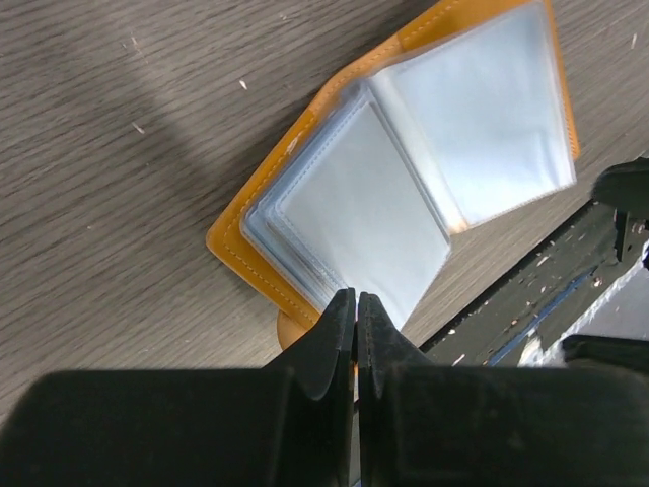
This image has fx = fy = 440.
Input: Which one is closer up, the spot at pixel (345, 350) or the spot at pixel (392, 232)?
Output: The spot at pixel (345, 350).
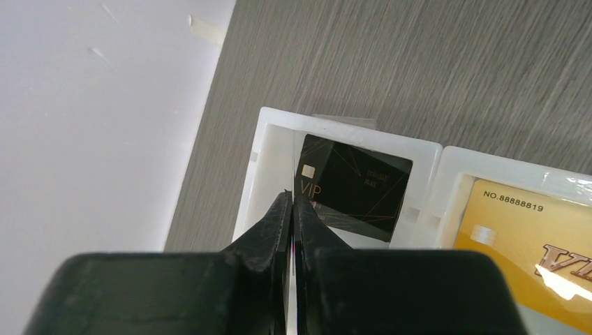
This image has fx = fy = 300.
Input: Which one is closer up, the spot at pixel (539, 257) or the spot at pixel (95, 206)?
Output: The spot at pixel (539, 257).
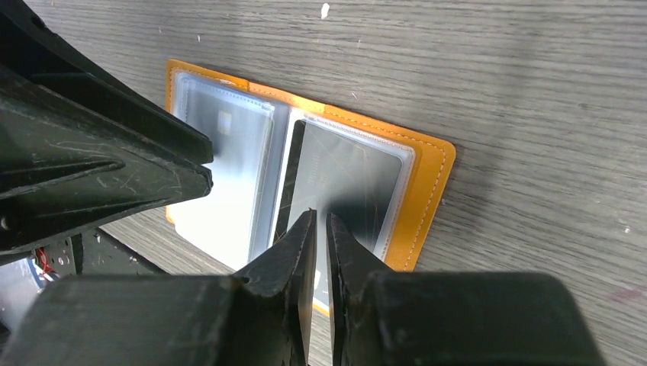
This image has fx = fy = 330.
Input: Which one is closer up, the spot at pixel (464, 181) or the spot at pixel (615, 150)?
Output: The spot at pixel (615, 150).
